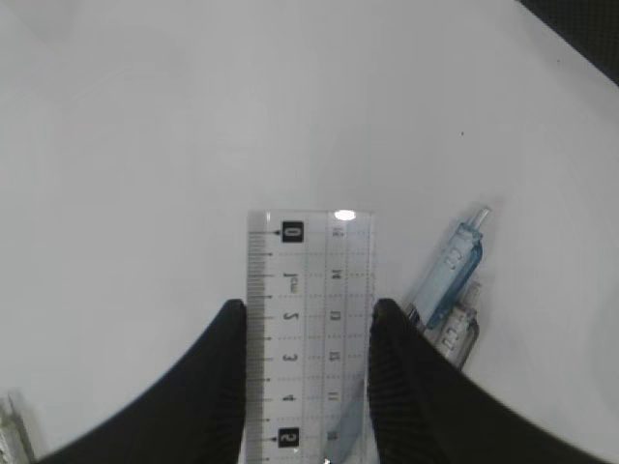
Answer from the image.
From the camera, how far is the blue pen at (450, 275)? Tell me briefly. About 0.203 metres from the camera.
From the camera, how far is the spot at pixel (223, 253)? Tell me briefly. About 0.223 metres from the camera.
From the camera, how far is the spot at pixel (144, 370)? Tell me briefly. About 0.233 metres from the camera.
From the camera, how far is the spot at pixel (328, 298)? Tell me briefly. About 0.110 metres from the camera.
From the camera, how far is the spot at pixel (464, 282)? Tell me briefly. About 0.207 metres from the camera.
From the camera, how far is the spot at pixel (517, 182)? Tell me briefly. About 0.207 metres from the camera.
